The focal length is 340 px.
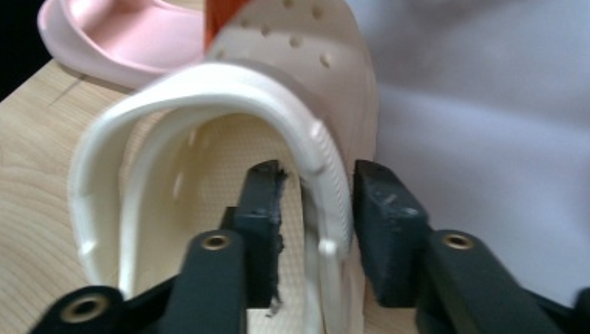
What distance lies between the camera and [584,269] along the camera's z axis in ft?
0.459

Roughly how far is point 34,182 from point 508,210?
32.5 cm

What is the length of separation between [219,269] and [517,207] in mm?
154

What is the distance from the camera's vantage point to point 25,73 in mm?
401

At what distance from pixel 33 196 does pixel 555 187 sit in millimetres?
338

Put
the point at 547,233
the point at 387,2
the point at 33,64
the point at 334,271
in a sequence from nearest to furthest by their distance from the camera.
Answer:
the point at 334,271
the point at 547,233
the point at 387,2
the point at 33,64

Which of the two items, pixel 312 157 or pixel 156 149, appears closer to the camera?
pixel 312 157

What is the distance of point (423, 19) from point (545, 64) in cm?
8.9

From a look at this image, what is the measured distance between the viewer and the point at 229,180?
0.162 metres

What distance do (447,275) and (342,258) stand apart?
3.5cm

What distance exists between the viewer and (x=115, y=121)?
93mm

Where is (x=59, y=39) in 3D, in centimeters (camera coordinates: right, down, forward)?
(-22.1, -12.0, 31.2)

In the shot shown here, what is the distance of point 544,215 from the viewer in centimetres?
15.6

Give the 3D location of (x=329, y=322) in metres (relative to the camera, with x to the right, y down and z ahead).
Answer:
(0.010, 0.045, 0.098)

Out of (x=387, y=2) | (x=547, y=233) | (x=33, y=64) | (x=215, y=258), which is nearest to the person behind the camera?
(x=215, y=258)

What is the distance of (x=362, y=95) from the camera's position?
16.3 centimetres

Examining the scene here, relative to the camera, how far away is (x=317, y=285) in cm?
9.6

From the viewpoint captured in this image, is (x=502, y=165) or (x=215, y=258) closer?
(x=215, y=258)

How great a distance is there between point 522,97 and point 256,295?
19.6cm

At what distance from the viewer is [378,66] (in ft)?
0.781

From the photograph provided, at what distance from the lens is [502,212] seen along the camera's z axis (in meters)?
0.161

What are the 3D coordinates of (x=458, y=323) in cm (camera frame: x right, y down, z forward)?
(2.7, 2.6, 5.6)
